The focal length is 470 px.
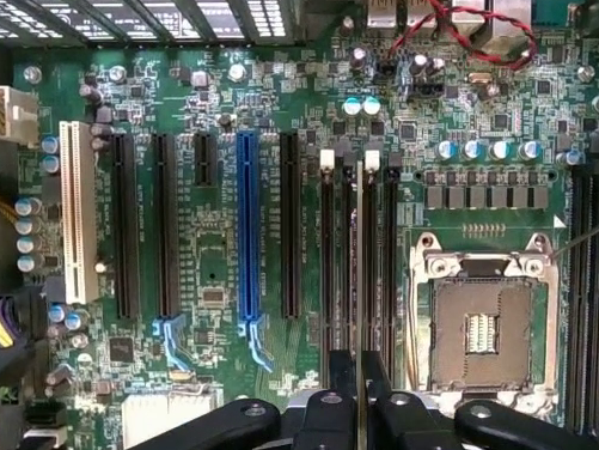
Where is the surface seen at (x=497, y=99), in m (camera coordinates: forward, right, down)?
(0.228, 0.098, -0.062)

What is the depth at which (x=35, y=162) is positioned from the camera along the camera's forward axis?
0.780 feet

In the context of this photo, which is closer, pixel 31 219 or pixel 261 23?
pixel 261 23

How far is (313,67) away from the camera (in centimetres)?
23.1

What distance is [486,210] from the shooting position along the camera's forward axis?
23.1 centimetres

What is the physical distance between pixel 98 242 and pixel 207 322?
6.8 cm

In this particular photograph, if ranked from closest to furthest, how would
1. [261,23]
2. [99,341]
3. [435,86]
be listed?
[261,23]
[435,86]
[99,341]

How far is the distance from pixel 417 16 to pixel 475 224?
0.102 metres

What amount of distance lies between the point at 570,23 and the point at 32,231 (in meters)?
0.280

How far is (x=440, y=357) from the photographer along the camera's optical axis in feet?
0.766

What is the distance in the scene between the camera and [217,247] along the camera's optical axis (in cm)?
23.8

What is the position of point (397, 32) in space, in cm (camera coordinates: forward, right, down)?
(22.7, 4.8, -9.3)

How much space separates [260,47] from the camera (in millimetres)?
232

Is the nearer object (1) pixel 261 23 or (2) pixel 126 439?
(1) pixel 261 23

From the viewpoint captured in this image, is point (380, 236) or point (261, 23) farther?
point (380, 236)

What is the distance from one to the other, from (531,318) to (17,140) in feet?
0.864

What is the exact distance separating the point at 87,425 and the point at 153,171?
136 mm

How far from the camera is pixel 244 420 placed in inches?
3.93

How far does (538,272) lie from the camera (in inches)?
8.89

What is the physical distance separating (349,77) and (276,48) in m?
0.038

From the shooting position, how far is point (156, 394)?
243 mm

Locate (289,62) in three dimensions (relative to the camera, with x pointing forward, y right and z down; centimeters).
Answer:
(23.1, -0.5, -7.9)

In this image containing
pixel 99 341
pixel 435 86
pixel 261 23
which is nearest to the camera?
pixel 261 23
